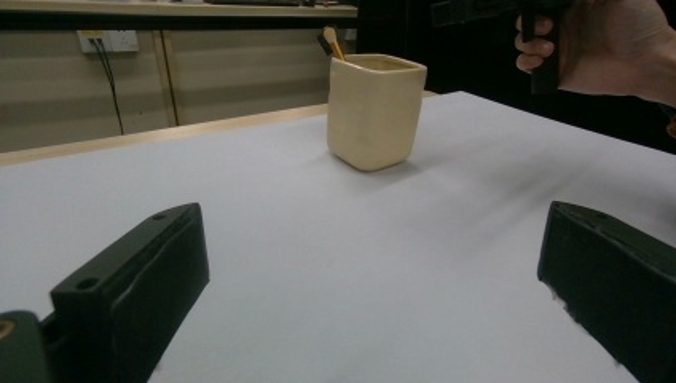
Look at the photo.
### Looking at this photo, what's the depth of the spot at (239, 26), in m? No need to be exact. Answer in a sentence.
The spot at (239, 26) has a depth from the camera of 1.10 m.

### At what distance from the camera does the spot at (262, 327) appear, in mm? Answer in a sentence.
The z-distance from the camera to the spot at (262, 327) is 205 mm.

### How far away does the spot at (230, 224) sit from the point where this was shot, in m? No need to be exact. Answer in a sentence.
In camera coordinates, the spot at (230, 224) has a depth of 0.29 m.

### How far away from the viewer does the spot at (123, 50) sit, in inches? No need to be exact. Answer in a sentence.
In camera coordinates, the spot at (123, 50) has a depth of 49 in.

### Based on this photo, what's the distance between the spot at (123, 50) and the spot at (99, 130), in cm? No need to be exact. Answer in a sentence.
Measured point to point, the spot at (123, 50) and the spot at (99, 130) are 31 cm apart.

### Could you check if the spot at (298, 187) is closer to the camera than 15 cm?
Nope.

